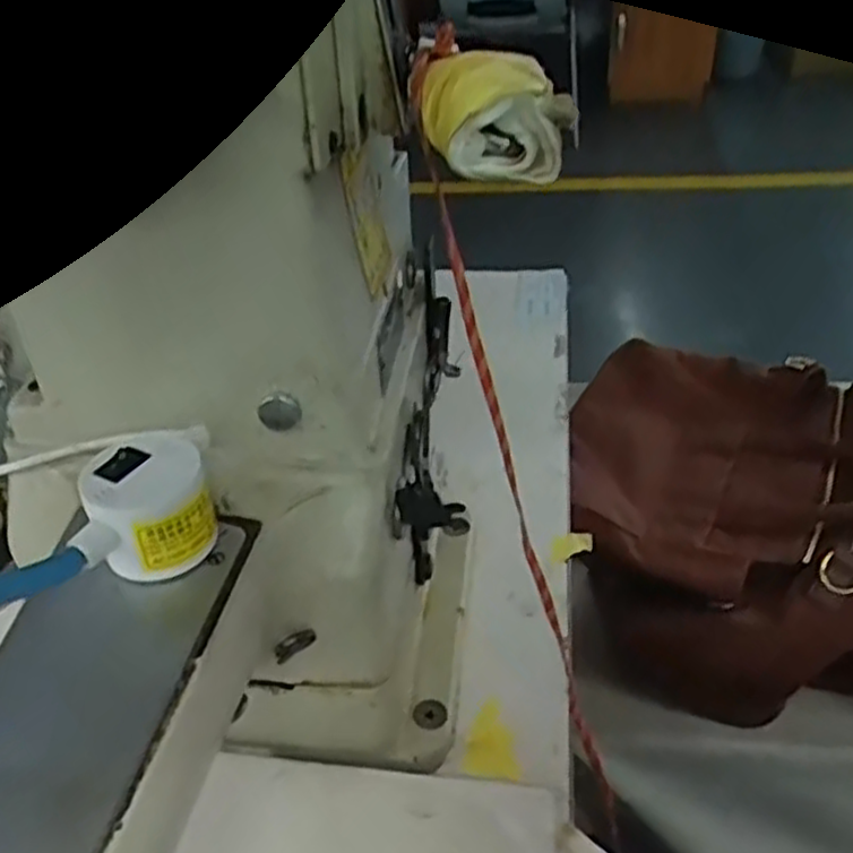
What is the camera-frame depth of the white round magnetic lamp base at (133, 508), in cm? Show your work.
Edges: (142, 433), (142, 582)
Actual size parallel to the image plane ≈ 4.6 cm
Apparent size = 582 - 433 = 149 px
Focal length ≈ 840 px
Depth = focal length * actual size / apparent size = 840 * 4.6 / 149 = 25.9 cm
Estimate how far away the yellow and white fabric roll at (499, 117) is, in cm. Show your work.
Edges: (420, 113), (578, 113)
Actual size parallel to the image plane ≈ 4.4 cm
Apparent size = 578 - 420 = 158 px
Depth = focal length * actual size / apparent size = 840 * 4.4 / 158 = 23.4 cm
